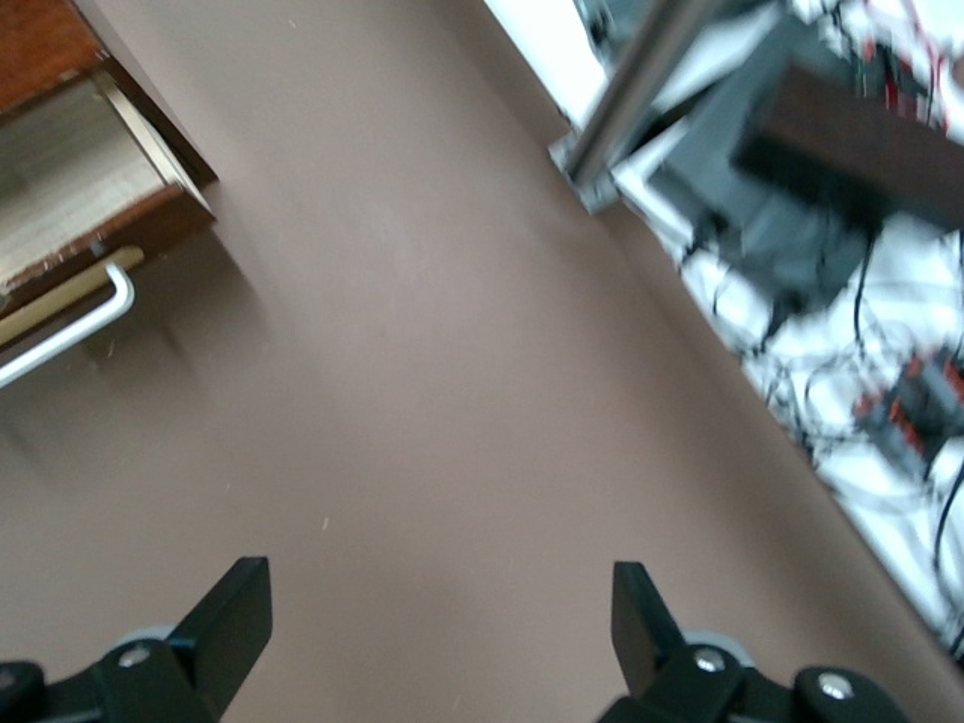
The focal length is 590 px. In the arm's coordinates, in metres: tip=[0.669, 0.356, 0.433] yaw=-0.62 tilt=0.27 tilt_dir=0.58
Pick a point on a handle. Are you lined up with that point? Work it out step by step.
Handle: at (106, 271)
Spot straight below the gripper: (430, 479)
Offset right in the image ≈ -0.242 m
Offset up in the image ≈ 0.167 m
Image right, in the arm's axes = (cos(yaw), sin(yaw)) = (cos(-0.62), sin(-0.62)) = (0.814, -0.581)
Image up, in the arm's axes = (-sin(yaw), cos(yaw)) = (0.581, 0.814)
Move = offset right × image right + offset up × image up = -0.242 × (0.814, -0.581) + 0.167 × (0.581, 0.814) = (-0.100, 0.277) m
New position = tip + move = (0.669, 0.356) + (-0.100, 0.277) = (0.569, 0.633) m
Length of the move = √((-0.100)² + 0.277²) = 0.294 m
Lined up (within 0.02 m)? 0.294 ≥ 0.02, so no
